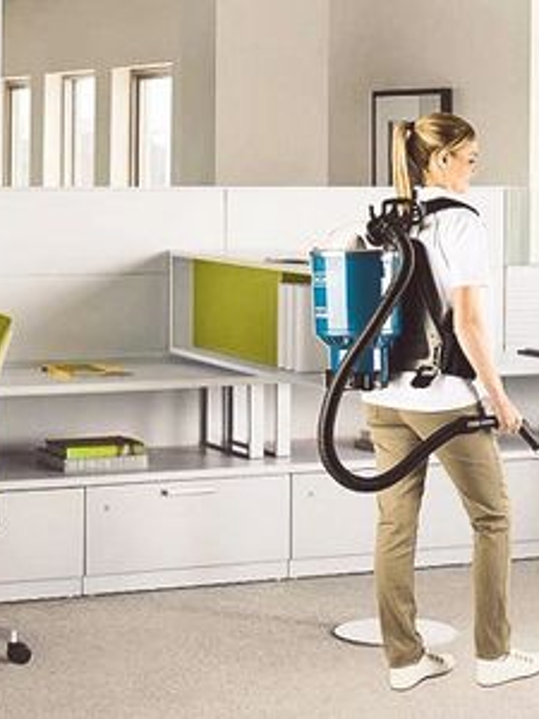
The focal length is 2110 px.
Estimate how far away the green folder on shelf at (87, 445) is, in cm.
619.9
